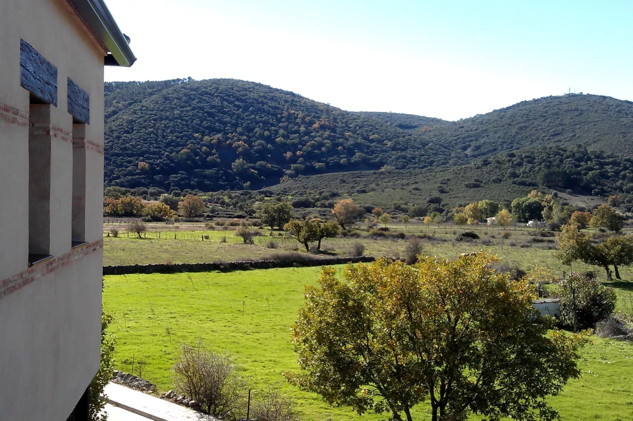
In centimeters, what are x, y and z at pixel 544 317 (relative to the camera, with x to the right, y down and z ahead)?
(514, 243, 1170)

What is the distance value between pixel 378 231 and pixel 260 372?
162 ft

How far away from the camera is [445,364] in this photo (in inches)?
442

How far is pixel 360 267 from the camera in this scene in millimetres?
12414

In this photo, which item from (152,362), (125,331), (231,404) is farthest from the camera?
(125,331)

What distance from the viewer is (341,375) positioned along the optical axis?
11.3 metres

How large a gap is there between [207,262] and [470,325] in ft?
99.9

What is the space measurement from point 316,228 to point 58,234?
157 feet

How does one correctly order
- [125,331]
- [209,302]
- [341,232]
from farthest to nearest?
[341,232]
[209,302]
[125,331]

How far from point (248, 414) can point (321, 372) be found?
11.4 feet

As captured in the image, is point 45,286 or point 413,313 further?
point 413,313

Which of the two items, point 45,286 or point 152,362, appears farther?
point 152,362

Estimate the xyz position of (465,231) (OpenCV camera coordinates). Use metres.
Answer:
(19.53, 2.82, 67.94)

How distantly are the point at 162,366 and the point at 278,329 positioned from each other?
746cm

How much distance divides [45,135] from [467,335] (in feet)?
31.6

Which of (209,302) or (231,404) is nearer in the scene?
(231,404)

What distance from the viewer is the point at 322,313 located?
1193 centimetres

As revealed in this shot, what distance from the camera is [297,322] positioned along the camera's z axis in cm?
1225

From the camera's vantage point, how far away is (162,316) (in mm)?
25484

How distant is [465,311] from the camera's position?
37.7 feet

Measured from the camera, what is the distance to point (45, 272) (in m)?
4.39

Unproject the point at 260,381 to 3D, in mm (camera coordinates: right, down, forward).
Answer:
(-1916, 5830, 17656)

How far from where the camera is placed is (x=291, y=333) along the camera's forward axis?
12.2 metres
